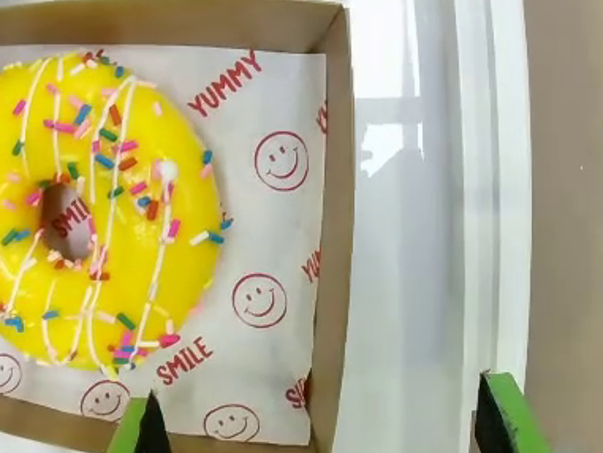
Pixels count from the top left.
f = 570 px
Operator: Please compute the straight-line distance between pixel (114, 415) and the white plastic tray at (466, 152).
Robot: 14.3 cm.
Operator: Please compute the straight-line distance between pixel (155, 113) and pixel (68, 365).
Robot: 7.7 cm.
Operator: Please compute the straight-line distance between pixel (489, 0) and pixel (185, 45).
Robot: 8.8 cm.
